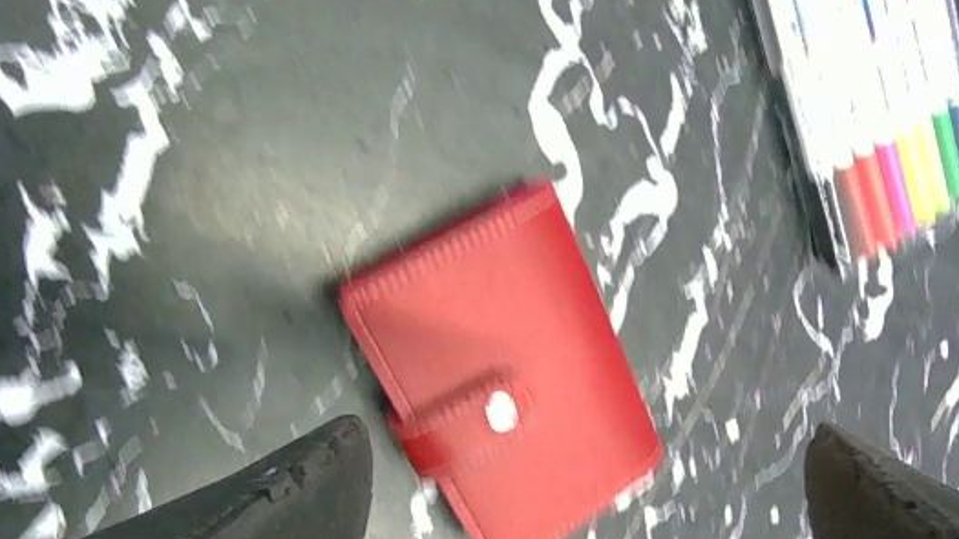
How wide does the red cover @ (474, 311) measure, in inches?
3.0 inches
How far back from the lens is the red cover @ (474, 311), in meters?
0.234 meters
